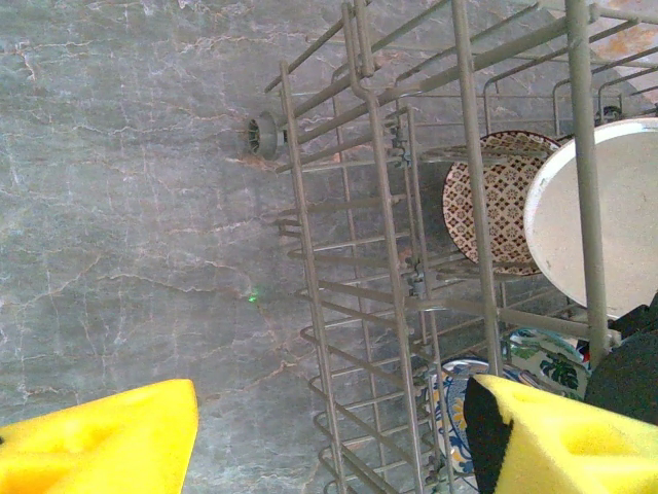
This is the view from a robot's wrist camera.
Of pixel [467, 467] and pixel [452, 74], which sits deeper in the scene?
pixel [467, 467]
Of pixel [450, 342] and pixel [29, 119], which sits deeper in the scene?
pixel [450, 342]
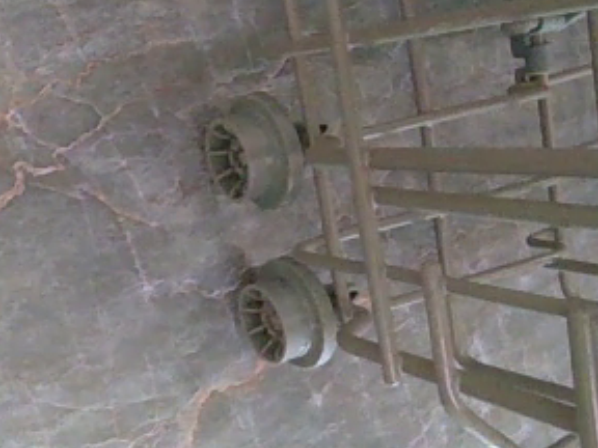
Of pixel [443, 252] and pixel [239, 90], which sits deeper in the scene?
pixel [443, 252]
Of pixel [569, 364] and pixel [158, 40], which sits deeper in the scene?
pixel [569, 364]
